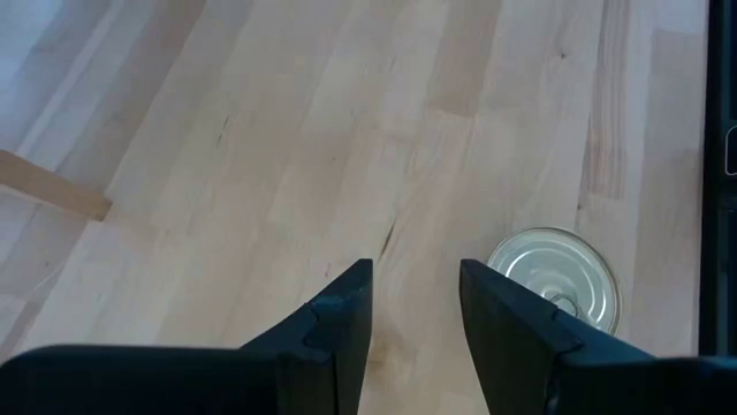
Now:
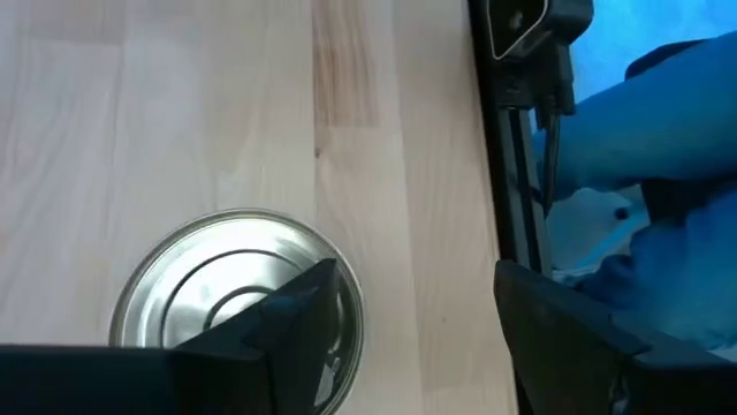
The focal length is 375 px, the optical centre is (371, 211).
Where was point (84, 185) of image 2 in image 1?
[443, 191]
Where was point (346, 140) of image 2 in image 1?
[598, 204]
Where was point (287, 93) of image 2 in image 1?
[565, 166]
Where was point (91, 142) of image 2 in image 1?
[450, 169]
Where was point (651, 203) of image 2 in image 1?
out of view
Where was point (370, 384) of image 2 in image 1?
hidden
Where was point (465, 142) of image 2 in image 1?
[686, 226]
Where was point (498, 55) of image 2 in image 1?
[730, 172]
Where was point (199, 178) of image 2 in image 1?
[505, 204]
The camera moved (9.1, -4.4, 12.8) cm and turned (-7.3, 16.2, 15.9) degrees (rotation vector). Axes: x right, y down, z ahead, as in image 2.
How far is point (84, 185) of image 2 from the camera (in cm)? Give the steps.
Match in image 1: (443, 191)
Lens distortion: small
Without the rotation = (443, 191) rotated by (7.3, -16.2, -15.9) degrees = (323, 139)
Parallax in x = 323 - 84 = 239 px
Pixels from centre = 323 - 371 = -48 px
Depth = (focal length * move right - pixels from centre * move ahead) / parallax = (375 * 9.1 - (-48) * 12.8) / 239 = (3412.5 - (-614.4)) / 239 = 4026.9 / 239 = 16.8 cm
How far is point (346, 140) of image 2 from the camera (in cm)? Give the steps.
Match in image 1: (598, 204)
Lens distortion: small
Without the rotation = (598, 204) rotated by (7.3, -16.2, -15.9) degrees = (460, 117)
Parallax in x = 460 - 346 = 114 px
Pixels from centre = 460 - 371 = 89 px
Depth = (focal length * move right - pixels from centre * move ahead) / parallax = (375 * 9.1 - 89 * 12.8) / 114 = (3412.5 - 1139.2) / 114 = 2273.3 / 114 = 19.9 cm
